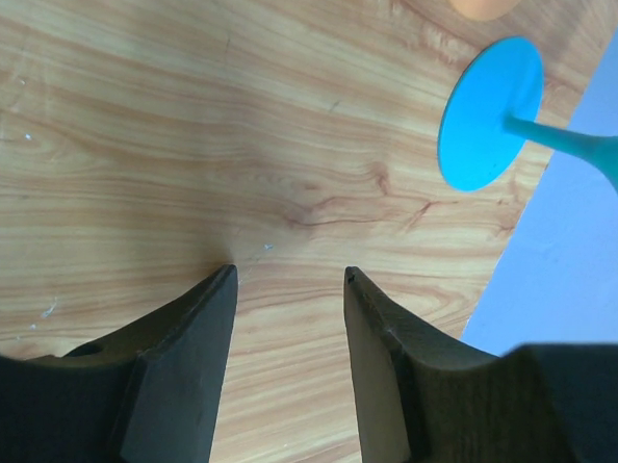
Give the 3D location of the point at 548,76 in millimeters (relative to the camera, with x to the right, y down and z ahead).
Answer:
(126, -82, 210)

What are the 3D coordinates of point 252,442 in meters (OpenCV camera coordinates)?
(-0.030, 0.111, 0.213)

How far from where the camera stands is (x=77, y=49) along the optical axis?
0.315 feet

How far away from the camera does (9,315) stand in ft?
0.380

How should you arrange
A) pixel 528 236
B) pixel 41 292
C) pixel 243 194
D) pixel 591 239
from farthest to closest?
pixel 528 236, pixel 591 239, pixel 243 194, pixel 41 292

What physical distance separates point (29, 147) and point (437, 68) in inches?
5.75

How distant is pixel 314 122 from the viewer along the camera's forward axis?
0.143 m

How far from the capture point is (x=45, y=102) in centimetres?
9.7

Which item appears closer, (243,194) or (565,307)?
(243,194)

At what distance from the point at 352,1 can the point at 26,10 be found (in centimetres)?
9.1

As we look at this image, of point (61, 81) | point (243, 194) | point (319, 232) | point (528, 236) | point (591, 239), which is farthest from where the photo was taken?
point (528, 236)

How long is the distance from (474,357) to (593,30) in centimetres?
23.0

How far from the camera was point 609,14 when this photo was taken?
0.214 metres

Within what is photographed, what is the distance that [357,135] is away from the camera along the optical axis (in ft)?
0.516

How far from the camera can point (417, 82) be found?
0.162 meters

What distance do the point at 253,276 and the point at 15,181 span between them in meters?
0.085

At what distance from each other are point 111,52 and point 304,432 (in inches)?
8.56

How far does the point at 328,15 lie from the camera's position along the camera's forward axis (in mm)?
127

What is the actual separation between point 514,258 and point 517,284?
0.022 meters

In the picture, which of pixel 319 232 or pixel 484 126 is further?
pixel 484 126

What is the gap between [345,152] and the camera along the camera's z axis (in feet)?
0.517

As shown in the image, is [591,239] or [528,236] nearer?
[591,239]

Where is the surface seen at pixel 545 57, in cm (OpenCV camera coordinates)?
(12.0, -8.8, 20.1)
